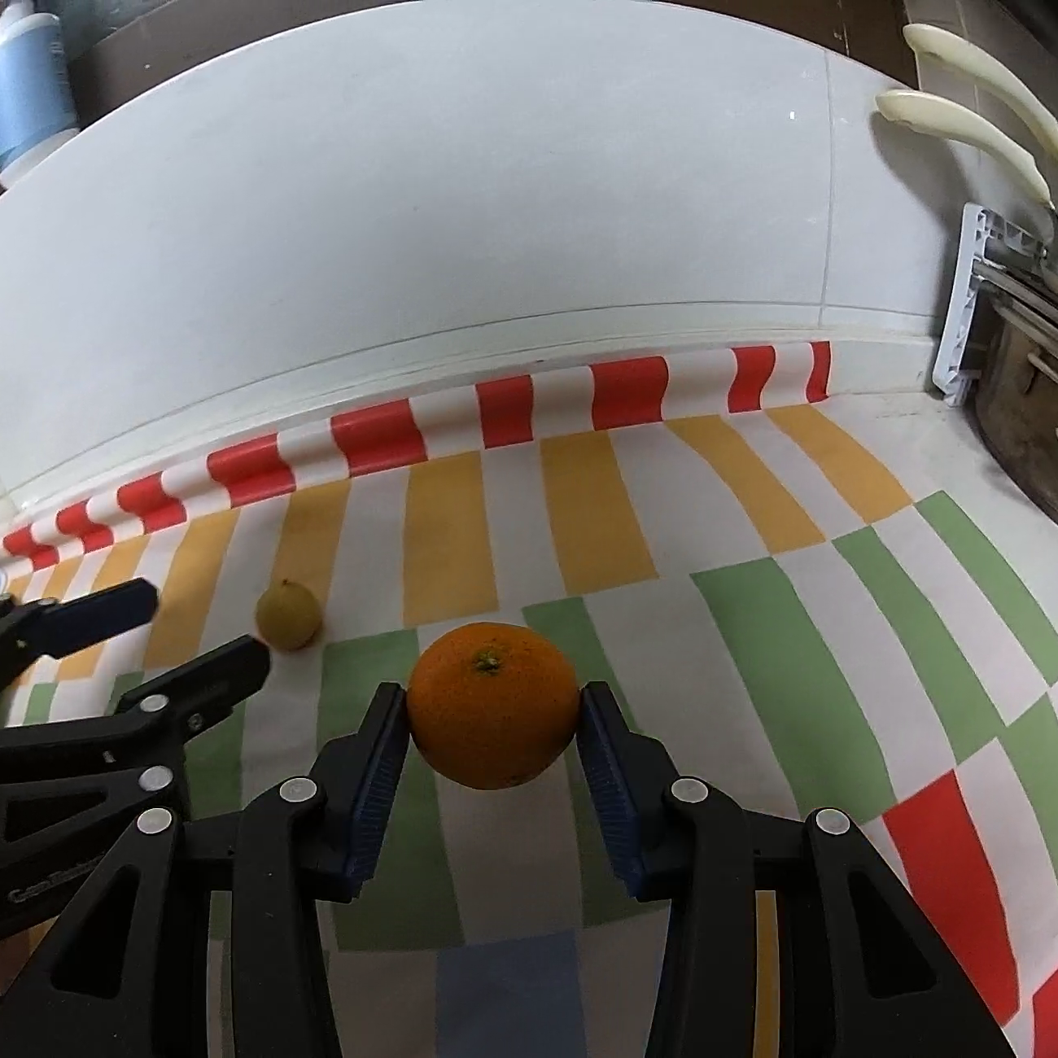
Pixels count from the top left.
**Question:** In the camera's image, would moving the orange at (x=491, y=692) straight to the left head it toward the small yellow-brown fruit at (x=288, y=615)?
1: no
2: yes
**Answer:** 2

**Question:** Suppose something hits the small yellow-brown fruit at (x=288, y=615) on the side opposite the orange at (x=491, y=692). Does the small yellow-brown fruit at (x=288, y=615) move left or right in the image?
1: left
2: right
**Answer:** 2

**Question:** Moving straight from the camera at a steady speed, which of the orange at (x=491, y=692) or the small yellow-brown fruit at (x=288, y=615) would be reached later?
1: the small yellow-brown fruit
2: the orange
**Answer:** 1

